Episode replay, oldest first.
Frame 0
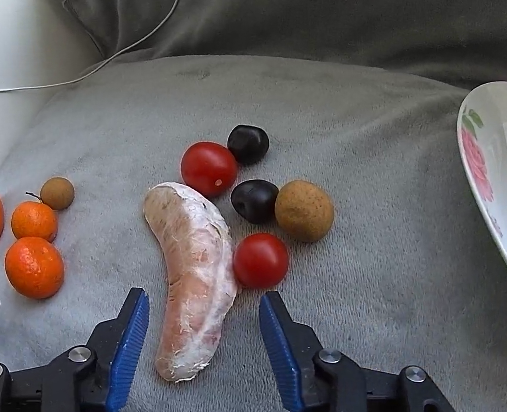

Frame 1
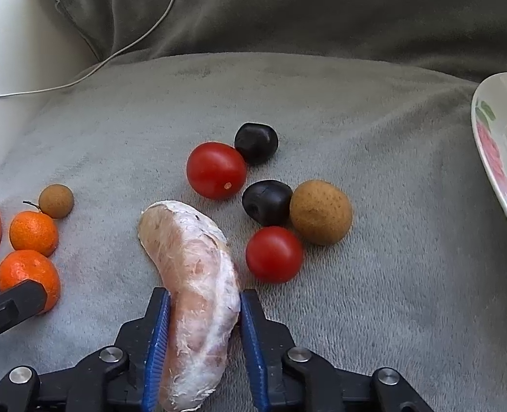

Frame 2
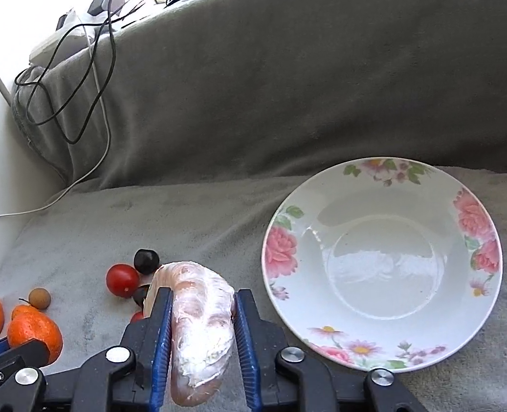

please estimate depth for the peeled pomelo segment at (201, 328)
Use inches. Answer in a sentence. Along the camera's viewing axis, the peeled pomelo segment at (201, 328) is 3.7 inches out.
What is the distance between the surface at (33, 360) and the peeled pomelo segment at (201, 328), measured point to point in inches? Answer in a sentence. The distance from the surface at (33, 360) to the peeled pomelo segment at (201, 328) is 5.2 inches.
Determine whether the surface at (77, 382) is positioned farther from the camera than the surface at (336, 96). no
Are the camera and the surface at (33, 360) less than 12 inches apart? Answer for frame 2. yes
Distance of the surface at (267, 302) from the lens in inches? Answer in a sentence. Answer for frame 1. The picture puts the surface at (267, 302) at a depth of 5.0 inches.
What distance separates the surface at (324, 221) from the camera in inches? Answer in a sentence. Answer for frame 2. The z-distance from the camera to the surface at (324, 221) is 9.5 inches.
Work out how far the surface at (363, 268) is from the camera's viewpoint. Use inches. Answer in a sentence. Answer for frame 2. Relative to the camera, the surface at (363, 268) sits at a depth of 8.4 inches.
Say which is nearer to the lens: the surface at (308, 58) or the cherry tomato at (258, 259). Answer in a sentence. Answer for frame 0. Between the surface at (308, 58) and the cherry tomato at (258, 259), the one closer to the camera is the cherry tomato at (258, 259).
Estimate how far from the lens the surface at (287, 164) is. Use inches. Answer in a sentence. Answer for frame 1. The camera depth at the surface at (287, 164) is 6.6 inches.
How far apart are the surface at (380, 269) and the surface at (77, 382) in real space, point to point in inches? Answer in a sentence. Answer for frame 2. The segment joining the surface at (380, 269) and the surface at (77, 382) has a length of 8.2 inches.
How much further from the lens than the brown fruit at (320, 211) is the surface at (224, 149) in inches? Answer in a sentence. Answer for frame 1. Along the optical axis, the surface at (224, 149) lies beyond the brown fruit at (320, 211) by 1.2 inches.
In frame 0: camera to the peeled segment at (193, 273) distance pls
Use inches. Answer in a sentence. The distance from the camera to the peeled segment at (193, 273) is 4.8 inches.
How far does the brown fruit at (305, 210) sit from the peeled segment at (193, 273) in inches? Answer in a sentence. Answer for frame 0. Between the peeled segment at (193, 273) and the brown fruit at (305, 210), the distance is 2.2 inches.
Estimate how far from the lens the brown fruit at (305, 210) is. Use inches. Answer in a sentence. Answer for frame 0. The z-distance from the camera to the brown fruit at (305, 210) is 5.2 inches.
